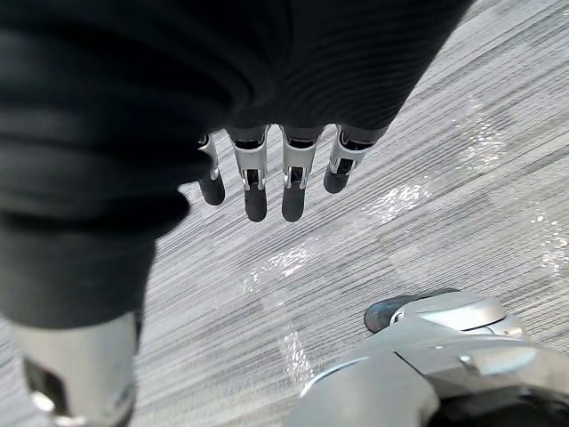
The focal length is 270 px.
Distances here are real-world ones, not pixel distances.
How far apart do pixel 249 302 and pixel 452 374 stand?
542 millimetres

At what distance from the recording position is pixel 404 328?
0.728 feet

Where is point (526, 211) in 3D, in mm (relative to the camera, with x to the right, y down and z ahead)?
(420, -22, 445)

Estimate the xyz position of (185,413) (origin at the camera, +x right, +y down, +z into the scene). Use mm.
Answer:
(-230, 474, 669)

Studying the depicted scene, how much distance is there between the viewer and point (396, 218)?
519 millimetres

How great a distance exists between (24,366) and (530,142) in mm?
652

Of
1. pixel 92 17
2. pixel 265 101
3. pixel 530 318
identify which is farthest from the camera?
pixel 530 318

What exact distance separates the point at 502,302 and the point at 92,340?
0.58 m

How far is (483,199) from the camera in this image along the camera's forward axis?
0.47 meters

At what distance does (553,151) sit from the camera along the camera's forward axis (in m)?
0.44

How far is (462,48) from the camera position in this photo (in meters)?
0.51

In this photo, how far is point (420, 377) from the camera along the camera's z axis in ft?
0.38

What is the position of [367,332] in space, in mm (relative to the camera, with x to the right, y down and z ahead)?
(174, 207, 513)

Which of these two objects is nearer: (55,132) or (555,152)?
(55,132)

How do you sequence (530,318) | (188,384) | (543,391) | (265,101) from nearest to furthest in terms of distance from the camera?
(265,101), (543,391), (530,318), (188,384)

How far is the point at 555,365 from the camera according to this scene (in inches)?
4.45

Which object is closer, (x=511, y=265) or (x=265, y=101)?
(x=265, y=101)

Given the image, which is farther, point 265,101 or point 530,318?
point 530,318

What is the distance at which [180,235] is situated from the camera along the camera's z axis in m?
0.74

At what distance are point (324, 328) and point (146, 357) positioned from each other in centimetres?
52.9

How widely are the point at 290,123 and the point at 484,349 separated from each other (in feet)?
0.45

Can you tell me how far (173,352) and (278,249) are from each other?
0.41m

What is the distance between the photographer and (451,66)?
0.52 metres
